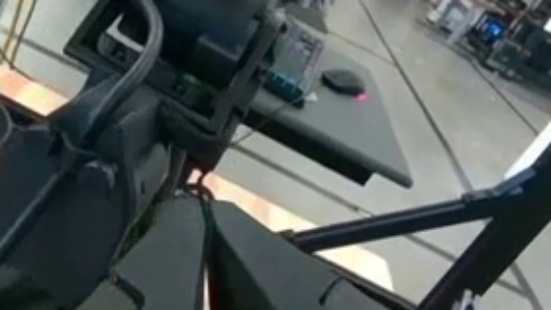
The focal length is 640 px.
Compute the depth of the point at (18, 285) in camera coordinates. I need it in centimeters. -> 25.4 centimeters.
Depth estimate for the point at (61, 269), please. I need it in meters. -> Roughly 0.237 meters from the viewpoint.
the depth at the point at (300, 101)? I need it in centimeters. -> Approximately 128.4 centimeters.
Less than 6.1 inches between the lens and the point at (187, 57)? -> No.
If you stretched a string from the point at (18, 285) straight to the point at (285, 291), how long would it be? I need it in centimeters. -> They're about 21.5 centimeters apart.
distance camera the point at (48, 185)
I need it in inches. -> Approximately 8.9 inches.
